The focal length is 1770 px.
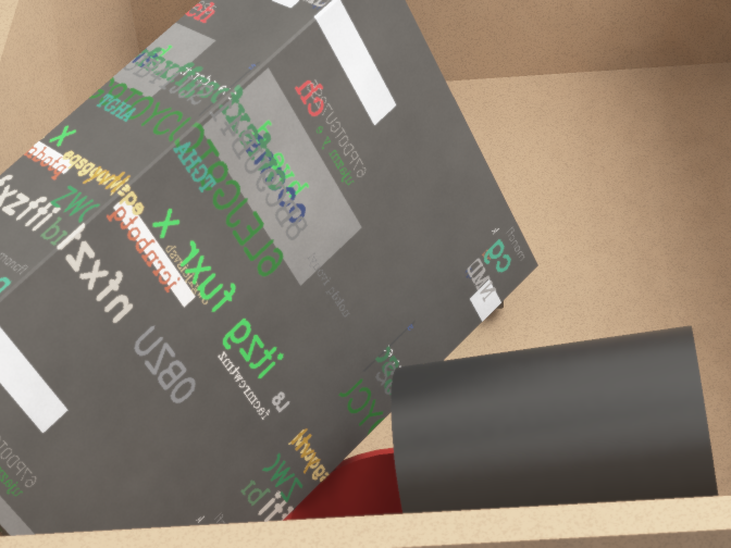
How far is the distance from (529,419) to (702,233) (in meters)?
0.40

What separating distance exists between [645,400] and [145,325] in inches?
6.69

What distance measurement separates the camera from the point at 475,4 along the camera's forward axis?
1.07 m

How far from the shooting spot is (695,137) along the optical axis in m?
1.03

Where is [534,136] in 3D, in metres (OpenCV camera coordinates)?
(0.100, -0.082, 1.048)

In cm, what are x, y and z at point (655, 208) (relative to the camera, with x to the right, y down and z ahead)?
(16.1, -3.7, 98.4)

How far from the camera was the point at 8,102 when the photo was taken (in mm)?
749

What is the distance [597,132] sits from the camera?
1046mm

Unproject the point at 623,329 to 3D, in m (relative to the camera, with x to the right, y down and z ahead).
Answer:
(0.132, 0.029, 0.906)

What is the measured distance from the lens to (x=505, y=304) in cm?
92.9

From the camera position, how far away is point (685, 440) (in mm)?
584

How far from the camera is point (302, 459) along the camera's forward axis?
26.10 inches

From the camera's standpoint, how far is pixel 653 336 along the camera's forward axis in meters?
0.61

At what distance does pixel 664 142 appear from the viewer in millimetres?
1032

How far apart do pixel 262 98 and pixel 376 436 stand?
11.83 inches

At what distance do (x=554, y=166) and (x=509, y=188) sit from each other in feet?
0.11
